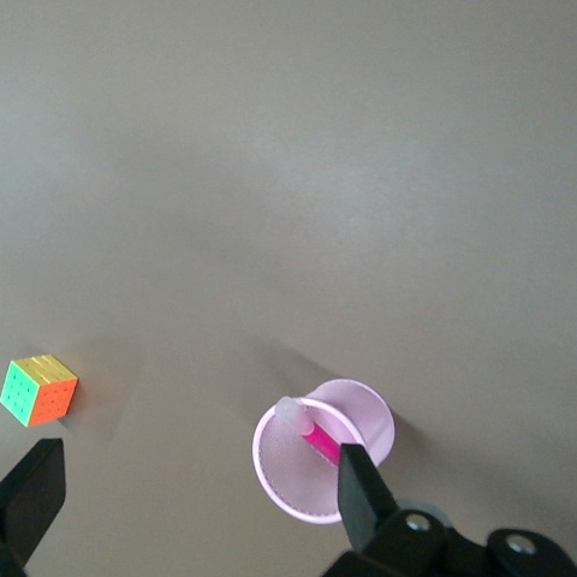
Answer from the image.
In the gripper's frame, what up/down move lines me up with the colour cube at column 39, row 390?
8.4 centimetres down
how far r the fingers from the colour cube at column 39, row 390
44.0 centimetres
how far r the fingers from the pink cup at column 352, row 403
23.3 centimetres
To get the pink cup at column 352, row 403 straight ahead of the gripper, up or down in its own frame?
down
